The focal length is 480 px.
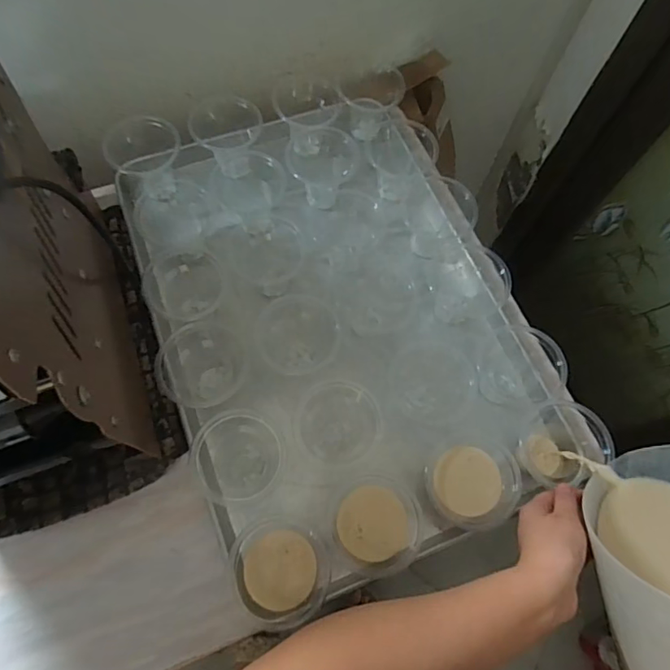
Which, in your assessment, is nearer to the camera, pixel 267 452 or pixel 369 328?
pixel 267 452

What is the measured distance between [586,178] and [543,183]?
0.312 feet

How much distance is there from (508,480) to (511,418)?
7.2cm

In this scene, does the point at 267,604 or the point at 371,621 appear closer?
the point at 371,621

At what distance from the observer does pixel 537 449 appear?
536mm

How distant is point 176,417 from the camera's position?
1.785 ft

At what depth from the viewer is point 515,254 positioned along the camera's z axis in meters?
1.214

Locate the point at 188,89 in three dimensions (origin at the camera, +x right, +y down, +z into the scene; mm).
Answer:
(-216, -361, 703)

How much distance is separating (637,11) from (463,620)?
89.8 centimetres

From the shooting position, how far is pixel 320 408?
0.556m

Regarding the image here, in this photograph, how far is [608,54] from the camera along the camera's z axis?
0.813 meters

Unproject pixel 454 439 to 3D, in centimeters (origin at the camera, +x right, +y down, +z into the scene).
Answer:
(14.0, 12.2, 55.7)

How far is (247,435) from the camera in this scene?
543 millimetres

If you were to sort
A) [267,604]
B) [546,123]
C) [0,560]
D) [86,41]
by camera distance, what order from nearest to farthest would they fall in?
[267,604], [0,560], [86,41], [546,123]

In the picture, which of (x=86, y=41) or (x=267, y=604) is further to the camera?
(x=86, y=41)

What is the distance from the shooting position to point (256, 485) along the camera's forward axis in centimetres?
53.5

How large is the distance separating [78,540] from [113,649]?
112 millimetres

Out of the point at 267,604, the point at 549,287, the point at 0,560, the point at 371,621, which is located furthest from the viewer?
the point at 549,287

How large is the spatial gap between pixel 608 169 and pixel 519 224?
0.247m

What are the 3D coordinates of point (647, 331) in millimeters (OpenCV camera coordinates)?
(659, -8, 1007)

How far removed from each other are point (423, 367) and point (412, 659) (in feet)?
1.102

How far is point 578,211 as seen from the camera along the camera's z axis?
104.0 centimetres

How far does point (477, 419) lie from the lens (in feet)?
1.849
